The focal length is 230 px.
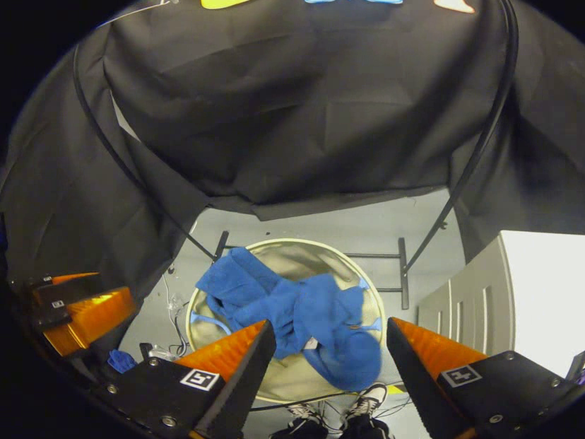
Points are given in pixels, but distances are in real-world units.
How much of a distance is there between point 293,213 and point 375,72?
2.553ft

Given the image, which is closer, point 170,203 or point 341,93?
point 341,93

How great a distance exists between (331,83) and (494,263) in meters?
0.745

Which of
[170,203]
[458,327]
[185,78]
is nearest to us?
[458,327]

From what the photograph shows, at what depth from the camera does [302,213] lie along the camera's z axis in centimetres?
107.1

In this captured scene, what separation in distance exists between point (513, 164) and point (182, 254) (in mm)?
1635

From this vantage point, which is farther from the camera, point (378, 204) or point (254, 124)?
point (378, 204)

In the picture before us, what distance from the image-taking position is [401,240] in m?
0.904

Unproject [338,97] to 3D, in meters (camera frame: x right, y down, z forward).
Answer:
(0.140, -0.477, 0.664)

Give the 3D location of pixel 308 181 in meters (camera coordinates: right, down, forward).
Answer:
(0.067, -0.190, 0.977)

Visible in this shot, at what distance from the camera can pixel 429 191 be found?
0.986 m

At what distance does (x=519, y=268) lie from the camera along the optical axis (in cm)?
22.1

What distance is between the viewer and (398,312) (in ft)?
2.423

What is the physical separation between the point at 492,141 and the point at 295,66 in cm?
88.9

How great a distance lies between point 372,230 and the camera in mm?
974

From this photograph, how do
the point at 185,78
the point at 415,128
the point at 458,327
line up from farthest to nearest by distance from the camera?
the point at 415,128, the point at 185,78, the point at 458,327

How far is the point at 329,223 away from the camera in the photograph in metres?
1.041

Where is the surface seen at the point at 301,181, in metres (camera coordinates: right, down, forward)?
(0.036, -0.189, 0.978)

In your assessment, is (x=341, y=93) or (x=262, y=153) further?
(x=262, y=153)

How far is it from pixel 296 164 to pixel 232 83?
1.497 ft

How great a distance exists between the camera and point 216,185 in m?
1.015

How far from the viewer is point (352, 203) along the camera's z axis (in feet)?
3.404

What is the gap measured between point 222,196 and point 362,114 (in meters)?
0.765
